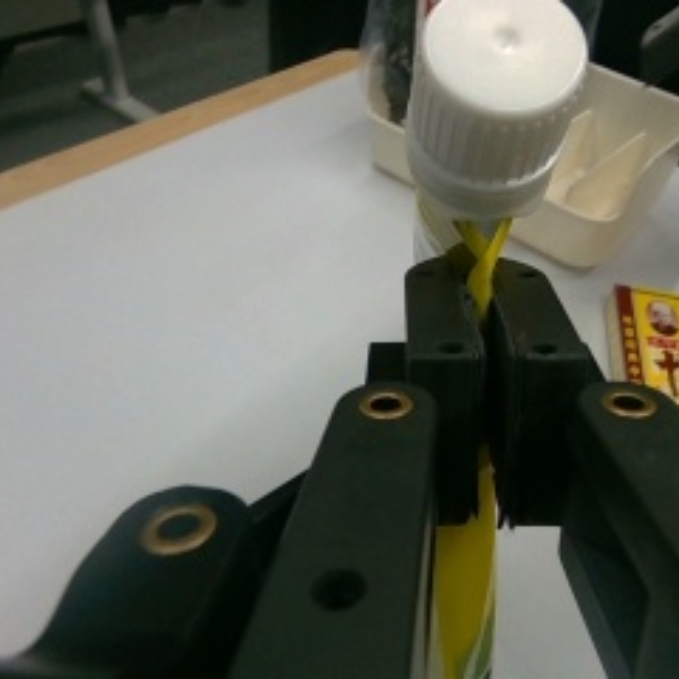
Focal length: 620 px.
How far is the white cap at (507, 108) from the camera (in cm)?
8.9
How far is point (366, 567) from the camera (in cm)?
5.4
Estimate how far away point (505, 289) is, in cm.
10.5
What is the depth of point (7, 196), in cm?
45.9
